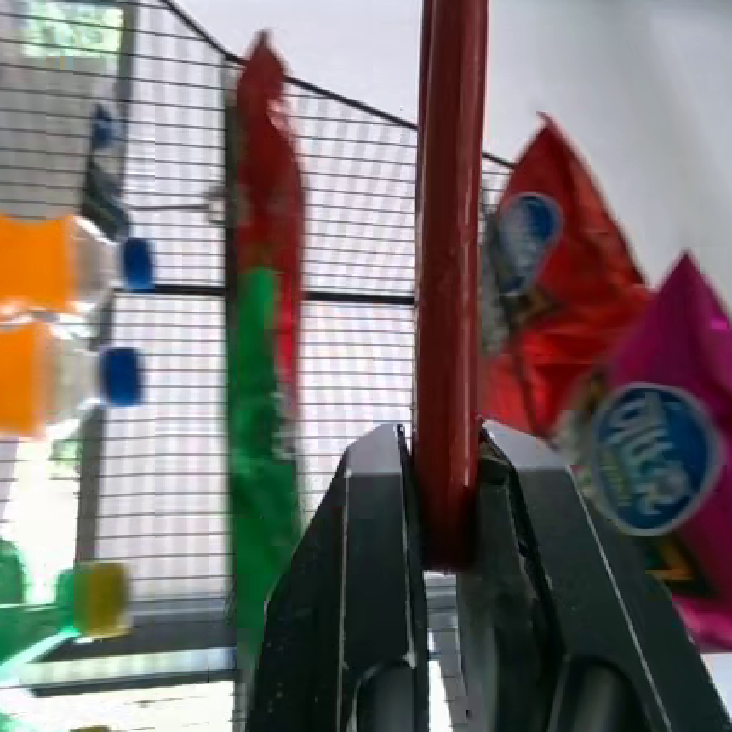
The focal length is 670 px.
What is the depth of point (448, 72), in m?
0.080
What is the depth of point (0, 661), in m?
0.253
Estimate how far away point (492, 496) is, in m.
0.077
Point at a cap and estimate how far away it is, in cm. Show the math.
Pixel: (137, 254)
Endpoints: (137, 237), (137, 291)
Size in the image = 291 - 237 = 54 px
Actual size ≈ 3.3 cm
Depth = focal length * actual size / size in the image = 670 * 3.3 / 54 = 40.9 cm
